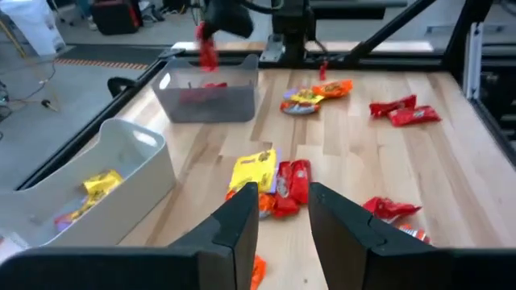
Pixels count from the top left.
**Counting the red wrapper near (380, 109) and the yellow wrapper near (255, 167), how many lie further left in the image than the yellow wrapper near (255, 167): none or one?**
none

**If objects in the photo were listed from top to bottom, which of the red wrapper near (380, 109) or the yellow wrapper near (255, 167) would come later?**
the yellow wrapper

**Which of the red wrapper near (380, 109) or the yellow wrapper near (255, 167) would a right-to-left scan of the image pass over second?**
the yellow wrapper

